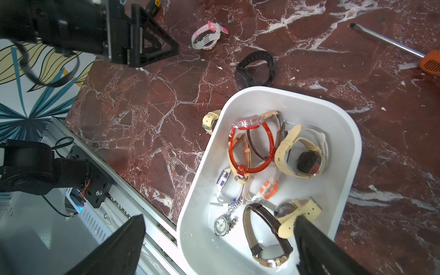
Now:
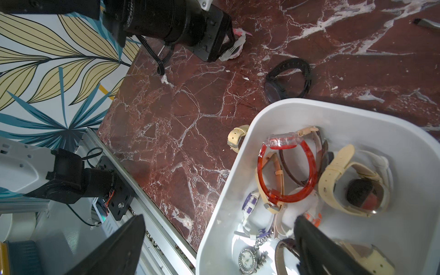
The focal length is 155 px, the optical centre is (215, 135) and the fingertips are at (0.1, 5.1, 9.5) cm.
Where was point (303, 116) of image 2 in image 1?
[266, 102]
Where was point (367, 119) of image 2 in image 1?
[313, 104]
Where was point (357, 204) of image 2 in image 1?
[305, 171]
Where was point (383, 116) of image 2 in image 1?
[323, 102]
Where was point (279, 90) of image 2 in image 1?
[247, 79]
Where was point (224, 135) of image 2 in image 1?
[200, 120]
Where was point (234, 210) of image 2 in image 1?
[210, 185]
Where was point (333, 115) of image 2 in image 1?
[289, 101]
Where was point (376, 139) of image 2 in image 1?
[319, 120]
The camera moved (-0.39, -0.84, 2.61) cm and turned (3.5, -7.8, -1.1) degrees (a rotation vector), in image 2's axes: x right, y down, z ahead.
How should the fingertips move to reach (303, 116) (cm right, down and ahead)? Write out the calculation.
Same point in image 1: (266, 102)
Lens distortion: small
With the camera's turn undone = (266, 102) rotated by (-3.5, 7.8, 1.1) degrees = (290, 111)
Parallax in x = 290 - 303 = -13 px
Pixels from centre = 290 - 215 = 75 px
Depth = (focal length × move right - pixels from centre × move ahead) / parallax = (155 × (-0.39) - 75 × 2.61) / (-13) = (-60.45 - 195.75) / (-13) = -256.2 / (-13) = 19.7 cm
Right of the camera ≈ 11.2 cm
Down from the camera ≈ -2.2 cm
From the fingertips = (right, down, depth) - fingertips = (11.2, -2.2, 19.7) - (0.1, 5.1, 9.5) = (11.1, -7.3, 10.2) cm
If I closed now, would that point be between the fingertips? no
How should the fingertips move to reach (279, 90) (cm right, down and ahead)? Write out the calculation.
Same point in image 1: (247, 79)
Lens distortion: small
With the camera's turn undone = (247, 79) rotated by (-3.5, 7.8, 1.1) degrees = (270, 88)
Parallax in x = 270 - 279 = -9 px, too small to triangulate
Estimated depth ≈ 21.9 cm
Right of the camera ≈ 9.0 cm
Down from the camera ≈ -5.9 cm
From the fingertips = (right, down, depth) - fingertips = (9.0, -5.9, 21.9) - (0.1, 5.1, 9.5) = (8.9, -11.0, 12.4) cm
If I closed now, would that point be between the fingertips? no
